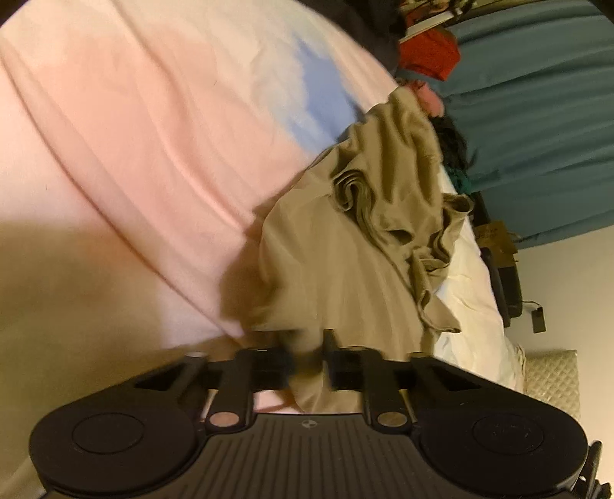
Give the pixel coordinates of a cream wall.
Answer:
(568, 292)

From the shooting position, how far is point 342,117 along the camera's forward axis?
0.878 feet

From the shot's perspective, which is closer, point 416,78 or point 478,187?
point 416,78

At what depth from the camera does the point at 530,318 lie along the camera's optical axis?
1383mm

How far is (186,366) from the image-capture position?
0.271 ft

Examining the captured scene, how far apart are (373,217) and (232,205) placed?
4.96 inches

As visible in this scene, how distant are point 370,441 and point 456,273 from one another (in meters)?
0.519

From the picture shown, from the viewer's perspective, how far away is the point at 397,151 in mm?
243

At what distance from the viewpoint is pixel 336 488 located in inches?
1.61

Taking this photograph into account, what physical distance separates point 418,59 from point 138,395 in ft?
4.305

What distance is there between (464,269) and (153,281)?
1.892ft

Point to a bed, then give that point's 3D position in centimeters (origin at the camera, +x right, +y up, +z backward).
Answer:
[127,154], at (-8.3, 5.1, -10.5)

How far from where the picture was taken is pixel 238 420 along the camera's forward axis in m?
0.061

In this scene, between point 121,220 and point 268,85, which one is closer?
point 121,220

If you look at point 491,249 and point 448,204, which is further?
point 491,249

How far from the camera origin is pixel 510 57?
88.1 centimetres

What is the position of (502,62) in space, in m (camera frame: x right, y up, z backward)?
(0.984, 1.026, -0.926)

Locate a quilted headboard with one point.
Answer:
(553, 374)

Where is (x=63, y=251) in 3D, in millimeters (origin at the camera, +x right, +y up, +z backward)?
(-96, 5, -82)

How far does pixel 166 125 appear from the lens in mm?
122
